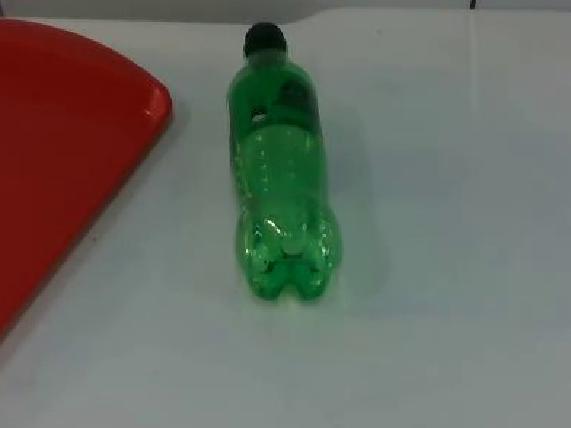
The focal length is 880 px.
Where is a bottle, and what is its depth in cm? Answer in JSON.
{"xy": [290, 245], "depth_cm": 47.8}
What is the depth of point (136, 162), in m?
0.590
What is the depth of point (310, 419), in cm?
45.8
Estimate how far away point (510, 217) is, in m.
0.551
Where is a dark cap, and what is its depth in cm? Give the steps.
Position in the image: (264, 35)
Edges: (245, 40), (282, 35)
Span in the image = √((282 − 245)² + (40 − 35)²) = 37 px
Actual span ≈ 2.6 cm
Distance = focal length × actual span / span in the image = 880 × 2.6 / 37 = 61.8 cm
